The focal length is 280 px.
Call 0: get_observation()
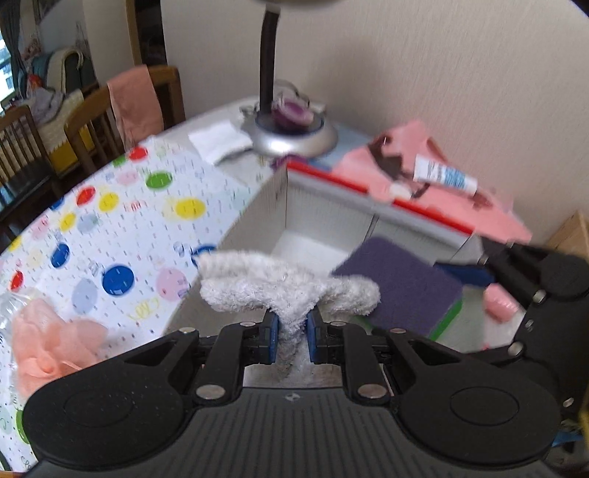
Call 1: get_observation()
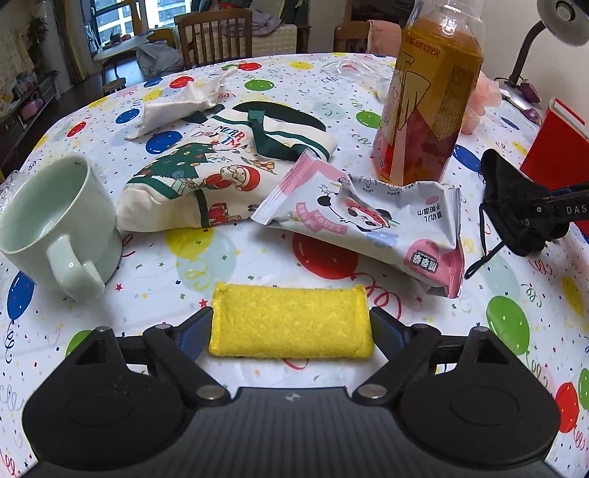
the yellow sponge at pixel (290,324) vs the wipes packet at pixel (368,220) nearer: yellow sponge
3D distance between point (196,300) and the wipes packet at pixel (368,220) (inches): 4.6
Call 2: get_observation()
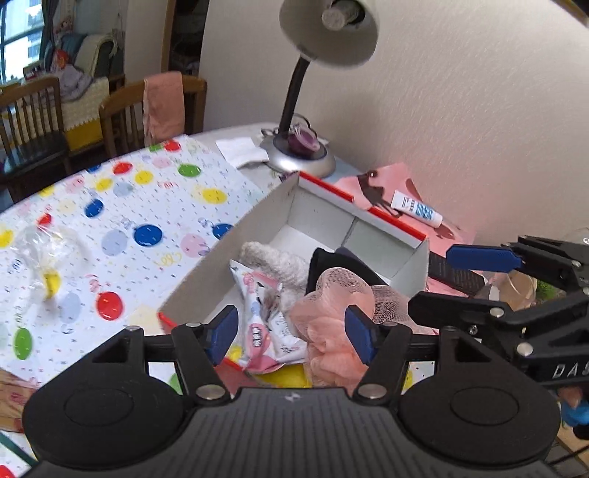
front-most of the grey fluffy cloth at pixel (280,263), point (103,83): grey fluffy cloth at pixel (280,263)
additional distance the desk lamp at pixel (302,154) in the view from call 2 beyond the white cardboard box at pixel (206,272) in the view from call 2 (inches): 11.7
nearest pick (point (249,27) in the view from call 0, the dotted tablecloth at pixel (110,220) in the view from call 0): dotted tablecloth at pixel (110,220) in the view from call 0
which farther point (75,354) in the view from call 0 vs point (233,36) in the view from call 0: point (233,36) in the view from call 0
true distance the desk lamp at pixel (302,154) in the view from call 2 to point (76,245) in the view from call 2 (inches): 18.0
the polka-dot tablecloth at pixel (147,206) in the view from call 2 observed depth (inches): 16.1
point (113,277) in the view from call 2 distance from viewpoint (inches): 12.3
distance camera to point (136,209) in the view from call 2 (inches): 15.6
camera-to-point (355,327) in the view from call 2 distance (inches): 4.8
